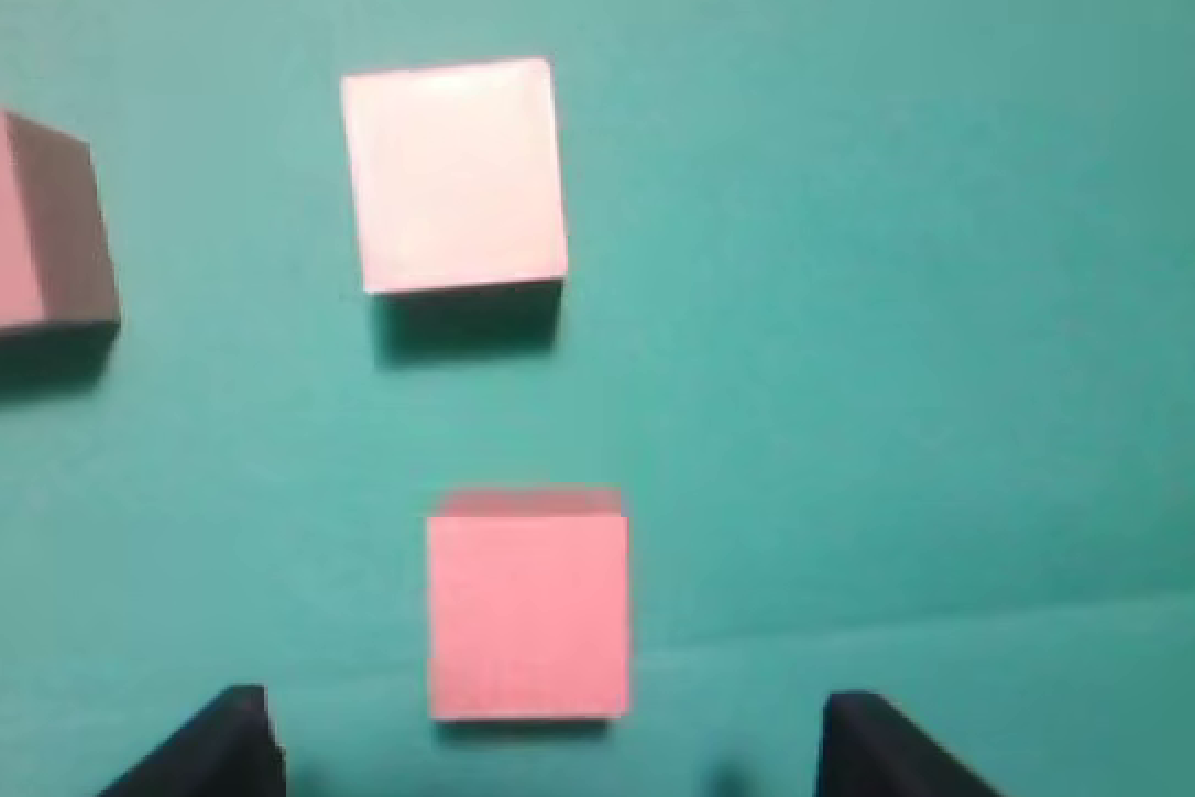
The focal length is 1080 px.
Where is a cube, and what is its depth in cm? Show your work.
Location: (454, 153)
Edge pixels: (445, 69), (466, 288)
Apparent size = sqrt((466 - 445)**2 + (288 - 69)**2) = 220 px
Real size ~ 3.1 cm
Distance from the camera = focal length * real size / apparent size = 1080 * 3.1 / 220 = 15.2 cm
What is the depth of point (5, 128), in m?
0.155
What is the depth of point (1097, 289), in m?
0.191
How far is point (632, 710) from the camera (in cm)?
19.5
